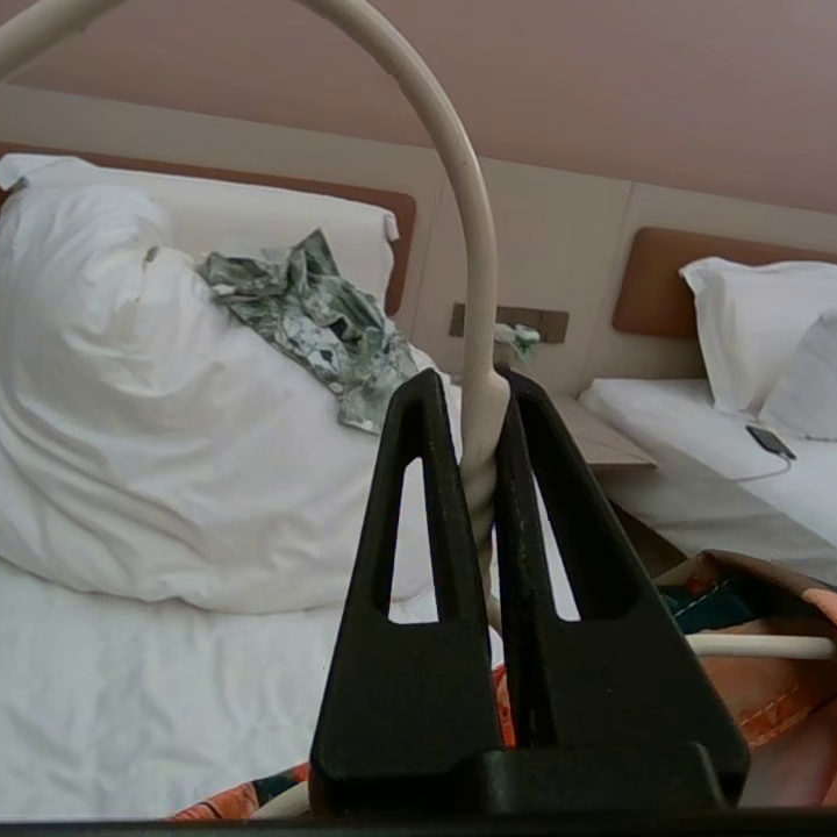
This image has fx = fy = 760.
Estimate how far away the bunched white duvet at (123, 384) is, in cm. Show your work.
Physical span ≈ 45.2 cm
Edges: (39, 575), (182, 252)
Span in pixels = √((182 − 39)² + (575 − 252)²) = 353 px
Depth = focal length × physical span ÷ span in pixels = 760 × 45.2 ÷ 353 = 97.3 cm
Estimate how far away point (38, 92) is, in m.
1.466
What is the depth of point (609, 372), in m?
2.166
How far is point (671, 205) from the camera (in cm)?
203.6
